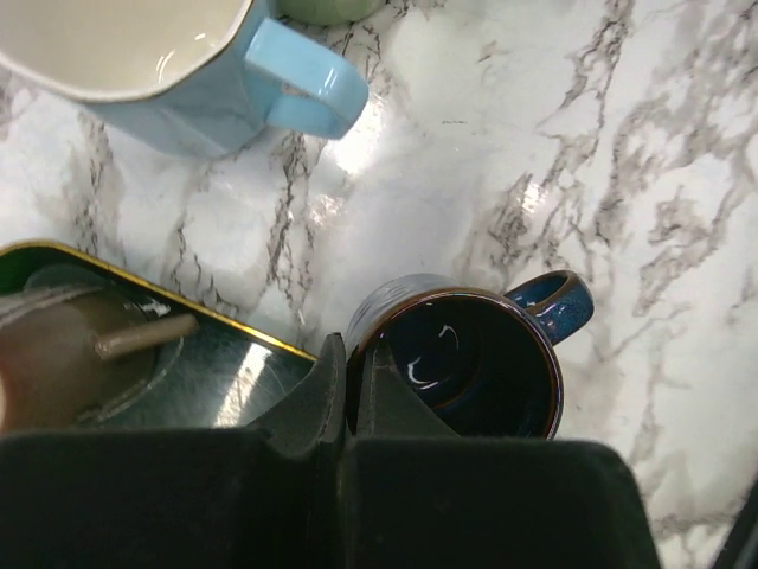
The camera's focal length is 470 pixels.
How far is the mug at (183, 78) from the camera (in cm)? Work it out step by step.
Real size: about 9.0 cm
Opposite edges: (27, 78), (363, 78)
Size in the image = 363 - 27 = 336 px
Depth = focal length * real size / size in the image = 470 * 9.0 / 336 = 12.6 cm
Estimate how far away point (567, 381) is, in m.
0.257
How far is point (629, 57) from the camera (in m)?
0.250
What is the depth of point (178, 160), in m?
0.230
